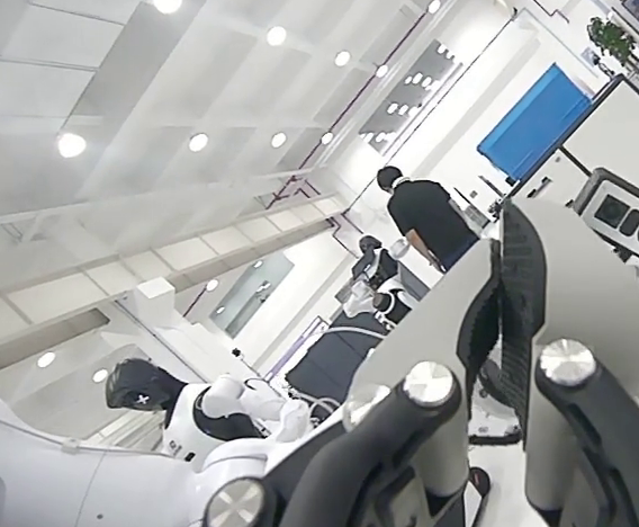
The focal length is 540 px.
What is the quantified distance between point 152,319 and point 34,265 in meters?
1.191

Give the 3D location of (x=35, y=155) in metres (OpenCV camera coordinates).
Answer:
(-2.131, -0.840, 4.705)

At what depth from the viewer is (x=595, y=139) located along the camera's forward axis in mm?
1867

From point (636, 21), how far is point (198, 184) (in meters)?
5.133

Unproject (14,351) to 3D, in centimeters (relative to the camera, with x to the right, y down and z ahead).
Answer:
(-248.5, 72.9, 520.2)

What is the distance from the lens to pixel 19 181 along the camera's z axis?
4.782m

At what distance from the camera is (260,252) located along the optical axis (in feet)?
22.015

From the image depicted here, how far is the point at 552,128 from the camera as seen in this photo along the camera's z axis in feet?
6.442

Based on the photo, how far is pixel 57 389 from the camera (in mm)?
5803

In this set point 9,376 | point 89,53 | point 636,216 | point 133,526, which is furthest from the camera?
point 9,376

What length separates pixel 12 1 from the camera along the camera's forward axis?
3.702 meters

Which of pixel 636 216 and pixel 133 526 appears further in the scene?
pixel 133 526

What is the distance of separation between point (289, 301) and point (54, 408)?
2.437 metres

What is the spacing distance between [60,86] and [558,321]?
189.22 inches

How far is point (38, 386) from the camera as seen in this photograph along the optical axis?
5438 mm

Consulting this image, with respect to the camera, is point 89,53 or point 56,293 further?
point 56,293

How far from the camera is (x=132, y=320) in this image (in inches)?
238.85

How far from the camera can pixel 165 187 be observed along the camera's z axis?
5982 millimetres

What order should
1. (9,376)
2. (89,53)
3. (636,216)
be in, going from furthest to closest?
(9,376), (89,53), (636,216)

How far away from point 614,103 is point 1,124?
410.9 cm

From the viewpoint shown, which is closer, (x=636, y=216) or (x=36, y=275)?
(x=636, y=216)

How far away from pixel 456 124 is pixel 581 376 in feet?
20.261

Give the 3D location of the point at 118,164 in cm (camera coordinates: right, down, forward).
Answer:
(-172.3, -89.4, 532.7)
